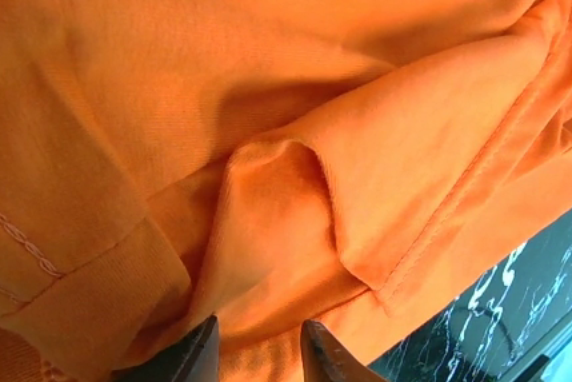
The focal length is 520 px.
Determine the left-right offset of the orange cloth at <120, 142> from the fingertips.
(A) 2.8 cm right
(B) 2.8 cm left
B
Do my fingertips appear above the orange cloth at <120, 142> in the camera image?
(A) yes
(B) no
B
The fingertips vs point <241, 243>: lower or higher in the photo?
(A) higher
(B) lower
B
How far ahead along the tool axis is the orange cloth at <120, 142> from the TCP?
0.7 cm
